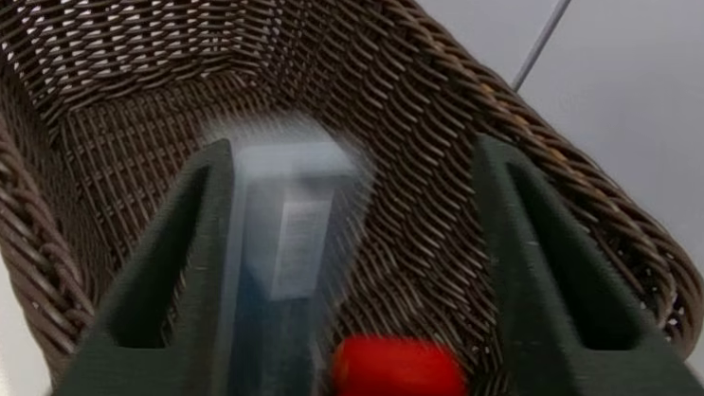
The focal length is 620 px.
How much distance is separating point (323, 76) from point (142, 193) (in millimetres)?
113

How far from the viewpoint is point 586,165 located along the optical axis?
0.792ft

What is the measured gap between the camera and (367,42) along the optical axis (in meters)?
0.302

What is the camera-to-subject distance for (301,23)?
33.7 cm

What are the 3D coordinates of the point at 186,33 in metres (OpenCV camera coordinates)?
(-0.095, -0.094, 0.342)

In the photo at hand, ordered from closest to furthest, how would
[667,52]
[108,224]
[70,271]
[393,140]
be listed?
[70,271], [667,52], [108,224], [393,140]

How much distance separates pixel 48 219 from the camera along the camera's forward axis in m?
0.171

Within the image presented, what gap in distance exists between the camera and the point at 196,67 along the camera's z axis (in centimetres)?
35.8

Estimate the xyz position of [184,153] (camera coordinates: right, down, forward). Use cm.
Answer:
(-9.1, -2.4, 32.4)

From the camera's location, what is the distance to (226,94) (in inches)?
14.14

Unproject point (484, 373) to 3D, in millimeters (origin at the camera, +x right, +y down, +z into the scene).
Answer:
(56, 75, 269)

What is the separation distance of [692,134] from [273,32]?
8.84 inches

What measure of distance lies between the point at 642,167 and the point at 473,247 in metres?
0.080

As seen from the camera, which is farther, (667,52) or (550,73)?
(550,73)

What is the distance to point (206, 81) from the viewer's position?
35.9 centimetres

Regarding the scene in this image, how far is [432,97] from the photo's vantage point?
28.3 cm

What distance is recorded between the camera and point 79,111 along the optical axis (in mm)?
315

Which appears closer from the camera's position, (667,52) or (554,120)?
(667,52)

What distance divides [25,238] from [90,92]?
0.175 metres

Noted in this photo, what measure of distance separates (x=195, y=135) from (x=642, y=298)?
0.227 m

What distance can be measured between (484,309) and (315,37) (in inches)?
6.48

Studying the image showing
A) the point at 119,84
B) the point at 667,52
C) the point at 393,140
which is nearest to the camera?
the point at 667,52

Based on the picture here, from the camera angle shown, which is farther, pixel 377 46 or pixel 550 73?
pixel 377 46
